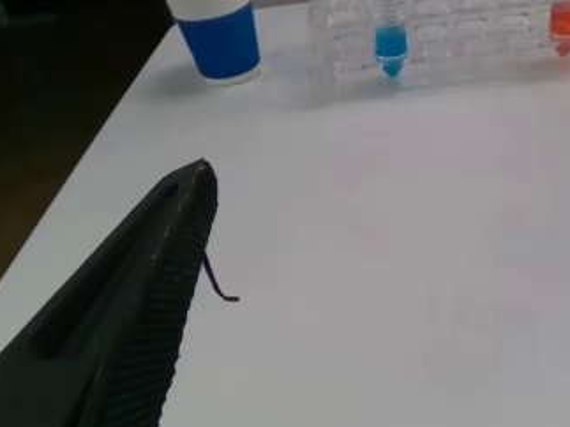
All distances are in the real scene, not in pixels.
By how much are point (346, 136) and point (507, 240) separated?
0.162 m

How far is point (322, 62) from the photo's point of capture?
48.4 cm

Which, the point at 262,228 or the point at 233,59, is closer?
the point at 262,228

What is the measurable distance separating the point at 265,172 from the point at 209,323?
0.136m

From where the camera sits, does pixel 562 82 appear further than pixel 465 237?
Yes

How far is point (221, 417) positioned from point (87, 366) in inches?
8.97

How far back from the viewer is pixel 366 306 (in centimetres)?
31.6

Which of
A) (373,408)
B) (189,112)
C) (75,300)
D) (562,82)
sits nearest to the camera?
(75,300)

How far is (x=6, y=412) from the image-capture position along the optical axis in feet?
0.234

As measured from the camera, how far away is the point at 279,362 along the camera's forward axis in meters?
0.302

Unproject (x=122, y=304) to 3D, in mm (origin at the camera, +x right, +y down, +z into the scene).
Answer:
(-22, 13, 84)

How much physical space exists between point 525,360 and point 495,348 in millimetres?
16

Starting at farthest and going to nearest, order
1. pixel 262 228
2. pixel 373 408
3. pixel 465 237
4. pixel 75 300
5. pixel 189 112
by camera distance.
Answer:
pixel 189 112 > pixel 262 228 > pixel 465 237 > pixel 373 408 > pixel 75 300

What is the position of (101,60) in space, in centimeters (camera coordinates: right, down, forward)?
(-80.4, -68.6, 270.3)

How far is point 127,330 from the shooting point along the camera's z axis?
8.2cm

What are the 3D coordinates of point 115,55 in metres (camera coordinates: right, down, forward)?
(-0.750, -0.718, 2.724)

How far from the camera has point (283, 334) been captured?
0.316m

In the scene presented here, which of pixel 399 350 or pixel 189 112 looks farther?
pixel 189 112

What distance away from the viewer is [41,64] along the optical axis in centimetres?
281.5

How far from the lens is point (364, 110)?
1.526 ft

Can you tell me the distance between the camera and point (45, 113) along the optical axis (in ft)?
7.969

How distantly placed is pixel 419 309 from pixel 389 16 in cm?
25.0

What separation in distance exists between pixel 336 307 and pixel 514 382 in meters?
0.104
